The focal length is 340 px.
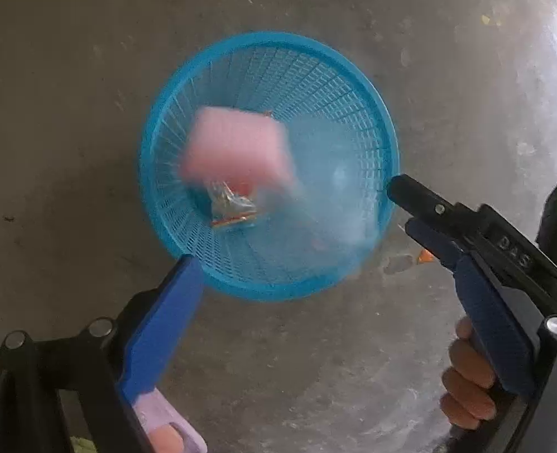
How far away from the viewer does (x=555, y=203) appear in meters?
0.159

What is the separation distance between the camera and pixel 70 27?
40.9 cm

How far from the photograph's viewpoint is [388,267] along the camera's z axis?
0.606 meters

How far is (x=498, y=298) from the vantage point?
89mm

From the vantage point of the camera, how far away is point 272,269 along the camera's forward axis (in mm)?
356

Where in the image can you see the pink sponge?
[237, 151]

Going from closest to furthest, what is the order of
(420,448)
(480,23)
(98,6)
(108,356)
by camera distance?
1. (108,356)
2. (98,6)
3. (480,23)
4. (420,448)

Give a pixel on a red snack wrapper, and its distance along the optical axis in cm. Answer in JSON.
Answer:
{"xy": [231, 204], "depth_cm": 46.5}

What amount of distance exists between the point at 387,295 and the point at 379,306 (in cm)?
2.6

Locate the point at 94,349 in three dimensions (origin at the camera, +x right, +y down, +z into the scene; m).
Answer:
(-0.050, 0.034, 0.079)

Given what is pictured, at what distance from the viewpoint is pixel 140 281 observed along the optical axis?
1.641ft

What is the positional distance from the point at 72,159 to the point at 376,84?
523 millimetres

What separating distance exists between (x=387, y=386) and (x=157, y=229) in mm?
592

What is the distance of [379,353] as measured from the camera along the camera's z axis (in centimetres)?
63.1

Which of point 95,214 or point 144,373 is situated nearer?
point 144,373

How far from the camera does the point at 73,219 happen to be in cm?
46.1

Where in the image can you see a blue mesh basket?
(268, 39)

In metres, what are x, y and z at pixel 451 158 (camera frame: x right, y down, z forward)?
(0.347, -0.130, 0.617)

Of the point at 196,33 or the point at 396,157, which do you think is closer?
the point at 396,157

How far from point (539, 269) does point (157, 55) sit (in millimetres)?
534
